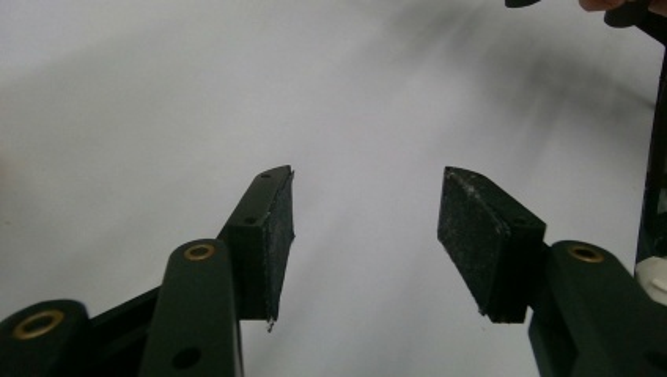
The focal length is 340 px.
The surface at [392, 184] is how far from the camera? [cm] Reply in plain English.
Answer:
Seen from the camera, the surface at [392, 184] lies at a depth of 20.9 cm.
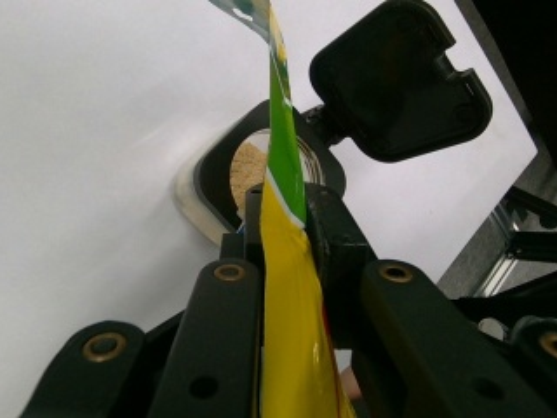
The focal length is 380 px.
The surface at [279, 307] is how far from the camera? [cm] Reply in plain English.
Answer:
Seen from the camera, the surface at [279, 307] lies at a depth of 7.7 cm.
